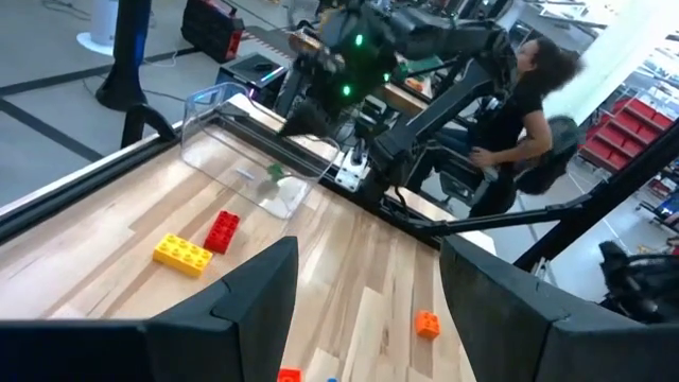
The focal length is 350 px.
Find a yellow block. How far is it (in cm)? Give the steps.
Location: (177, 254)
Endpoints: (158, 244), (205, 266)
Apparent size = √((205 - 158)² + (266 - 244)²) = 52 px
Physical size ≈ 6.4 cm
Distance from the camera = focal length × physical size / apparent size = 350 × 6.4 / 52 = 43.1 cm
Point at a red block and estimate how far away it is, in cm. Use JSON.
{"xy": [225, 226], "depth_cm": 49.9}
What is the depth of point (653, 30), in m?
3.984
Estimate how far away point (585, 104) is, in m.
4.484
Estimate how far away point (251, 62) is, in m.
1.963
